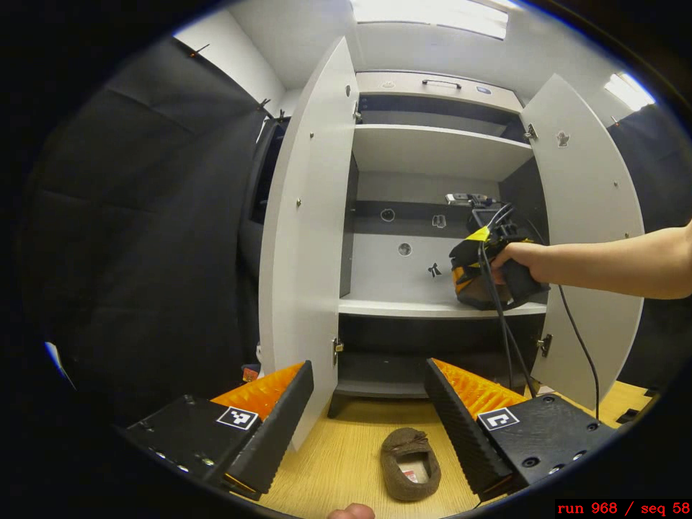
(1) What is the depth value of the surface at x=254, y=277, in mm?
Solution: 931 millimeters.
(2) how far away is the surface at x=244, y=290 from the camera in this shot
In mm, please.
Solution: 948 millimeters.
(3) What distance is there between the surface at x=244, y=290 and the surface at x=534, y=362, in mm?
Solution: 1087 millimeters.
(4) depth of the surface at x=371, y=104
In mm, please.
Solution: 629 millimeters.
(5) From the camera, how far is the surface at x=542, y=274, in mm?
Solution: 240 millimeters.
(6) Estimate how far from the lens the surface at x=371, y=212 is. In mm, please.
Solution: 774 millimeters.
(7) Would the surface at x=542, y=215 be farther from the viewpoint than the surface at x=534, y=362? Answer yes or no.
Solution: Yes.
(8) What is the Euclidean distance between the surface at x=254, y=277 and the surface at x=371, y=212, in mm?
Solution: 570 millimeters.
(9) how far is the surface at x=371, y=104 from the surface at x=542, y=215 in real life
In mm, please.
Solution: 678 millimeters.
